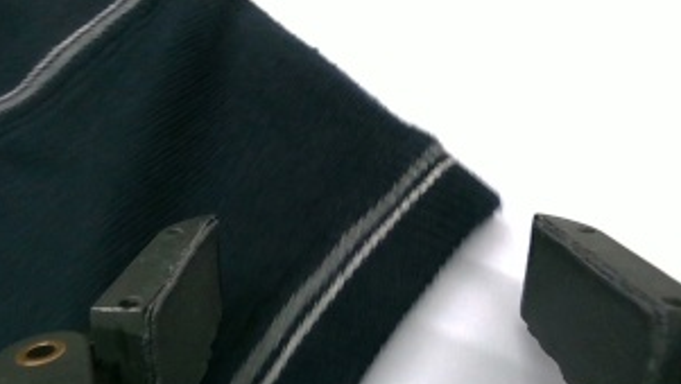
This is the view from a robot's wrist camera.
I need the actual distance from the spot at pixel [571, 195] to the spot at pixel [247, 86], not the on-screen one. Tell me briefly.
They're about 0.101 m apart.

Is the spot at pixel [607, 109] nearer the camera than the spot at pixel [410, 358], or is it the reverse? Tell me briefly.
The spot at pixel [410, 358] is nearer the lens.

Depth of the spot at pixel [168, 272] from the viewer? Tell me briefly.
Close to 0.075 m.

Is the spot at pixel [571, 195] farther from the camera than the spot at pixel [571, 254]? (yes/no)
yes

